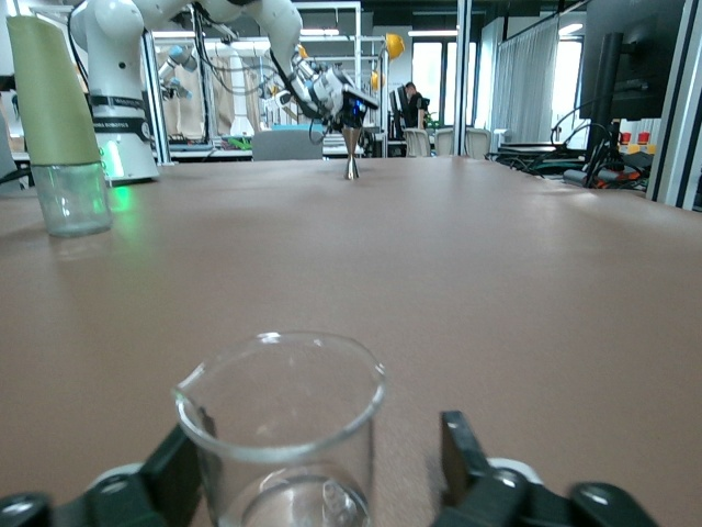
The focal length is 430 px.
Should the TCP slide left or right to align with the cup at 276,412? Return JSON. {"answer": "left"}
Please tell me how far I should go up or down in the gripper's own frame to center on the cup at 276,412. Use mm. Return JSON. Use signs: + is down. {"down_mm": -5}
